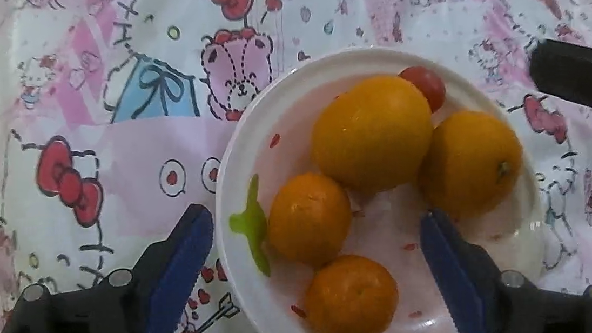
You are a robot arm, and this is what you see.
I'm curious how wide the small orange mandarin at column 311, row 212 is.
38 mm
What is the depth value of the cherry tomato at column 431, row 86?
190 mm
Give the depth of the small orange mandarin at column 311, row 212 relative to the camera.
143 mm
